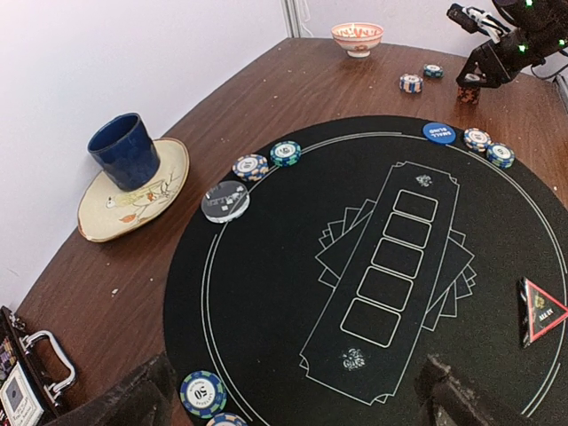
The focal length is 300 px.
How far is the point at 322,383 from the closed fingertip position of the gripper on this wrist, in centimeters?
15.0

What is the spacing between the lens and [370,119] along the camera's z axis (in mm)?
420

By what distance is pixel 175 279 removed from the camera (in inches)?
12.03

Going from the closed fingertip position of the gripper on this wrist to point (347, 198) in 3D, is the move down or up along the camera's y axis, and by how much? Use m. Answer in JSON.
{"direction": "up", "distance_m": 0.080}

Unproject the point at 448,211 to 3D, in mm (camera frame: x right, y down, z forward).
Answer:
(172, -12, 297)

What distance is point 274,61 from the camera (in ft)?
2.051

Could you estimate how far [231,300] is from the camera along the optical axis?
0.280 m

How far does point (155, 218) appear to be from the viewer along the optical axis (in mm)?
371

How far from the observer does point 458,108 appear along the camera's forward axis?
0.413 meters

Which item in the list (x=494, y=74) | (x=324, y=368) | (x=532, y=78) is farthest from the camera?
(x=532, y=78)

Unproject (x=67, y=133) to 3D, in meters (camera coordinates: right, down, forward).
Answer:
(-0.341, -0.134, 0.351)

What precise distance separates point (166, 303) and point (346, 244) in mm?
197

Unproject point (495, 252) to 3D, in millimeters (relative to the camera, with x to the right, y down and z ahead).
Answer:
(208, 31, 256)

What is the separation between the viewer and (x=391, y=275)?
0.266 meters

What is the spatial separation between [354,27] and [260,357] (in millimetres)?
679

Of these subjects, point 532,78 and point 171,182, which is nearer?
point 171,182

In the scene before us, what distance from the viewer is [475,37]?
0.507 meters

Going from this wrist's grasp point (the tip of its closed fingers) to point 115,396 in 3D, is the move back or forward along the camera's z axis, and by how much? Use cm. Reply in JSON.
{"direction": "back", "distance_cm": 3.1}

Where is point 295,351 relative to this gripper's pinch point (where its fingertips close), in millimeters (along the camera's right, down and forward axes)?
(1, 58, 147)

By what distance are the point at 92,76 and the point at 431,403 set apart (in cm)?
53.1

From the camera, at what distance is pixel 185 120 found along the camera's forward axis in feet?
1.720

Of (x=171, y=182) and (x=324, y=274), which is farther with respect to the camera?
(x=171, y=182)

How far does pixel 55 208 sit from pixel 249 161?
1.043 feet

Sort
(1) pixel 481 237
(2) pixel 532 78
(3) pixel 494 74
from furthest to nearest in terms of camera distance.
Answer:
(2) pixel 532 78 → (3) pixel 494 74 → (1) pixel 481 237

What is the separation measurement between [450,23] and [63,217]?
34.29 inches

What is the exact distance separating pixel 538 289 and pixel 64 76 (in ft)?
2.088

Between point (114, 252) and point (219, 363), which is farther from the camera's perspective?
point (114, 252)
